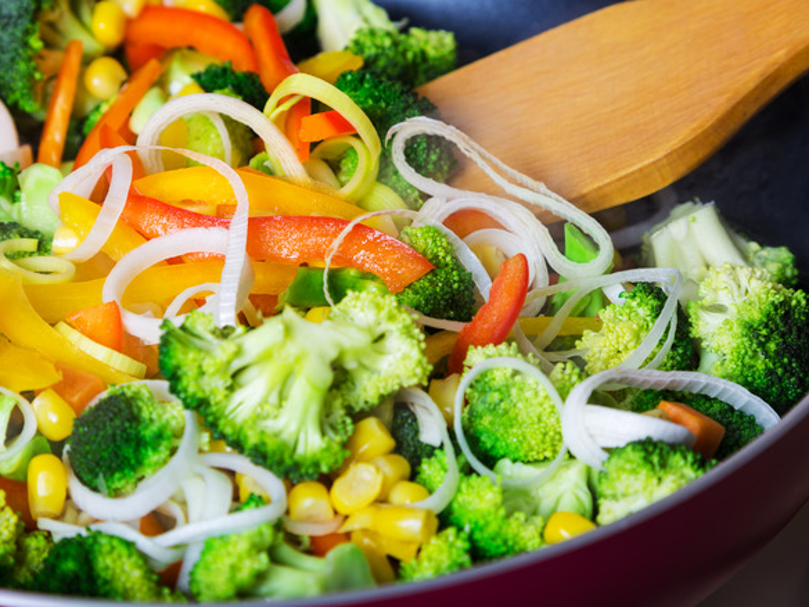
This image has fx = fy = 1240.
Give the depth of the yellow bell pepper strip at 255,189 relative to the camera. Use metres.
Roughly 0.259 metres

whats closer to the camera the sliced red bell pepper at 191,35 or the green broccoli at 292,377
The green broccoli

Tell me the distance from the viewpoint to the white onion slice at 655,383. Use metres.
Roughly 0.237 metres

